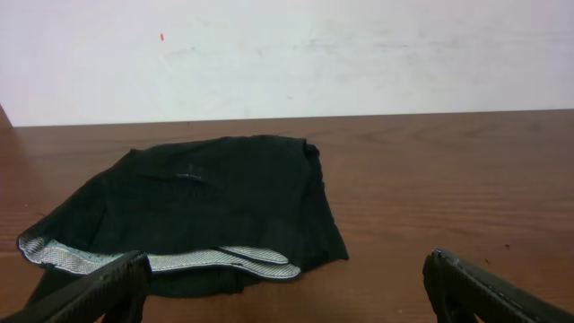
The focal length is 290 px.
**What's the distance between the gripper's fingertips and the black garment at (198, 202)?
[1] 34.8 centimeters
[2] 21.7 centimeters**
[2] 21.7 centimeters

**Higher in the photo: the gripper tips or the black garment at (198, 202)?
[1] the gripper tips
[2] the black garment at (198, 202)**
[2] the black garment at (198, 202)

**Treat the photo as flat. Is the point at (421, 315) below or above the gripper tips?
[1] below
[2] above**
[1] below

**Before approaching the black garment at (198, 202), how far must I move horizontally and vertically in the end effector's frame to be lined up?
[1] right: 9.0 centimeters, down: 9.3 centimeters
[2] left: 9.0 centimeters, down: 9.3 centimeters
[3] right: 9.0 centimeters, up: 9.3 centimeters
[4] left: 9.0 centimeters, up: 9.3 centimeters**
[2] left: 9.0 centimeters, down: 9.3 centimeters

